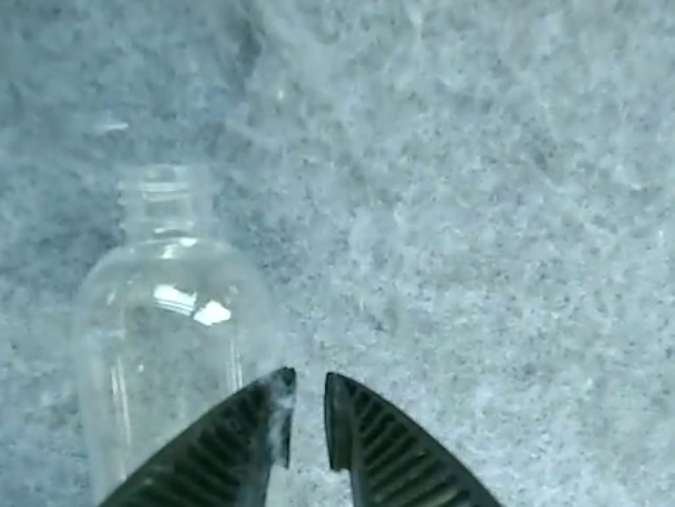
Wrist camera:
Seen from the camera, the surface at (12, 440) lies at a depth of fifteen centimetres.
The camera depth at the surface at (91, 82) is fourteen centimetres.
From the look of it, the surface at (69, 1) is fourteen centimetres from the camera.
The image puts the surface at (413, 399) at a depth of sixteen centimetres.
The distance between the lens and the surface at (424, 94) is fifteen centimetres.
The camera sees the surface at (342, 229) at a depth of fifteen centimetres.
